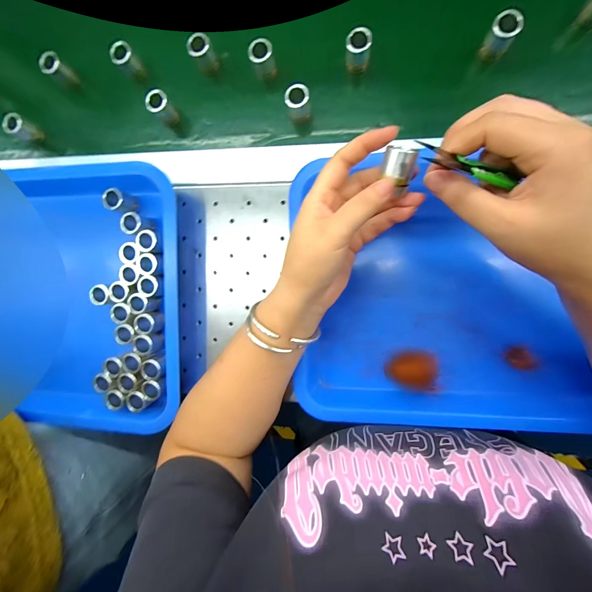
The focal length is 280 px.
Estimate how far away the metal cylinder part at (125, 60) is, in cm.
31.7
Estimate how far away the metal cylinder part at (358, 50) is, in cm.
28.1
